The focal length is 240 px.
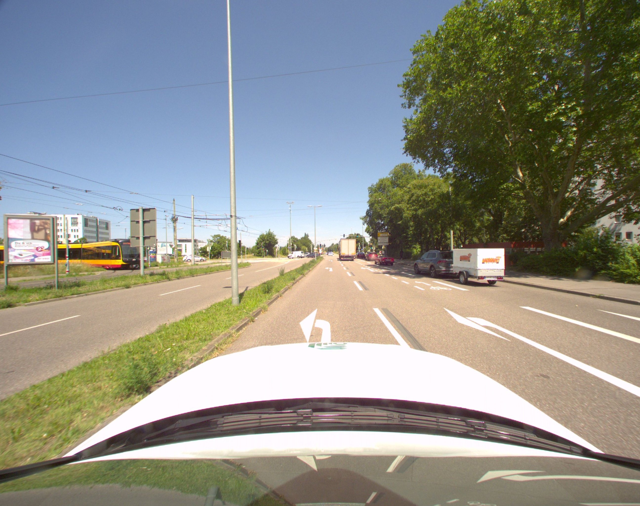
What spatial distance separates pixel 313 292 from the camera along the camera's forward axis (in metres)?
9.05

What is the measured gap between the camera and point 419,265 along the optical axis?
16205 millimetres

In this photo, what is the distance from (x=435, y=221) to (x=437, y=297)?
25541 mm

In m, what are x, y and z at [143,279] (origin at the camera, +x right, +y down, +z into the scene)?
(-10.99, 1.64, 14.55)

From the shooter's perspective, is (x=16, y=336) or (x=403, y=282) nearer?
(x=16, y=336)

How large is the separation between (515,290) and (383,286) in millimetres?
5013

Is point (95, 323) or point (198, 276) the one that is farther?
point (198, 276)

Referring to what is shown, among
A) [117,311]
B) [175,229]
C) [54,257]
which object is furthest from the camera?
[175,229]

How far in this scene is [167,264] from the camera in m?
34.9

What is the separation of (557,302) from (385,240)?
4501 centimetres

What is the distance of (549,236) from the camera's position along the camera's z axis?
1642cm

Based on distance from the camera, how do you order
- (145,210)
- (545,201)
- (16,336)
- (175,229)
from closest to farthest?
1. (16,336)
2. (145,210)
3. (545,201)
4. (175,229)

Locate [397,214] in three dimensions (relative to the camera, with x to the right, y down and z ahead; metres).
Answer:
(12.61, -6.31, 41.42)

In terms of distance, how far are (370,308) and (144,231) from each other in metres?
15.6

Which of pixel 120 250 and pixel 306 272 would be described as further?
pixel 120 250

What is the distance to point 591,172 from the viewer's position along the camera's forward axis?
15294 mm

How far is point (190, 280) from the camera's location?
15307 mm

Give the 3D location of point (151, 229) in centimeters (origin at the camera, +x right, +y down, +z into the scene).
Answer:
(-1090, -136, 1510)

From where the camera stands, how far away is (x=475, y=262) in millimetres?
10646

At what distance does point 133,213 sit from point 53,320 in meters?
11.6

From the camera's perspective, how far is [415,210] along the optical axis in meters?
29.8

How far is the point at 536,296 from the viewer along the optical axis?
8.00 metres

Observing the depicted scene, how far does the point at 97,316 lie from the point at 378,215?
126 ft
